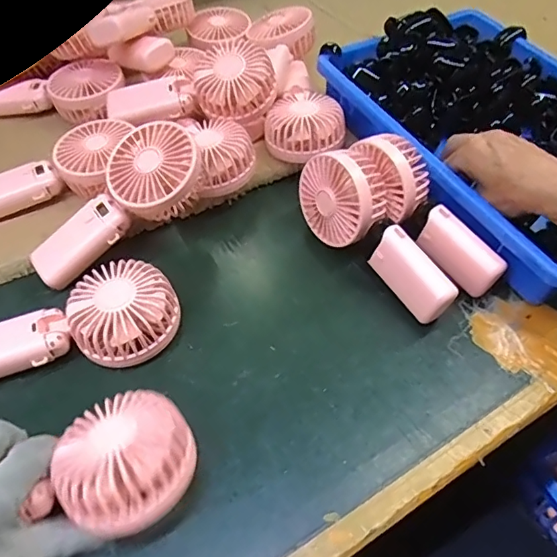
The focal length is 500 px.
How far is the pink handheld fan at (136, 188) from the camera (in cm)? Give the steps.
Endpoints: (30, 256), (200, 150)
Physical size ~ 18.5 cm
Size in the image = sqrt((200 - 30)**2 + (256 - 150)**2) = 200 px
Distance = focal length * physical size / size in the image = 500 * 18.5 / 200 = 46.2 cm
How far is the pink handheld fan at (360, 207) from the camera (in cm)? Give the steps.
Endpoints: (370, 139), (420, 323)
Physical size ~ 17.4 cm
Size in the image = sqrt((420 - 370)**2 + (323 - 139)**2) = 191 px
Distance = focal length * physical size / size in the image = 500 * 17.4 / 191 = 45.5 cm
